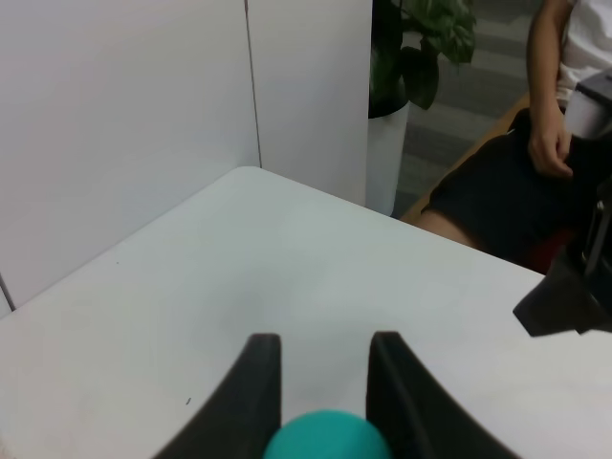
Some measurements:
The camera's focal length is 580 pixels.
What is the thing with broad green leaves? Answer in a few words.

A potted plant

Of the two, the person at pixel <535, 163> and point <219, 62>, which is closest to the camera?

point <219, 62>

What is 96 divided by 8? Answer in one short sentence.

96 divided by 8 is 12.

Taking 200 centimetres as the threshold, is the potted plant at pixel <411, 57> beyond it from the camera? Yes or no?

no

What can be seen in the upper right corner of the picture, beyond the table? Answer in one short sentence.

It is a person, with an arm and part of the body in view.

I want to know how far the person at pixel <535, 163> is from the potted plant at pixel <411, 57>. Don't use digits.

seventy centimetres

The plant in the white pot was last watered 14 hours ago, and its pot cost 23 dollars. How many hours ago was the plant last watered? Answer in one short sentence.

The plant was last watered 14 hours ago.

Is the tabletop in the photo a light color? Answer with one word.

Yes

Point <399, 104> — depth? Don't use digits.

one hundred fifty-eight centimetres

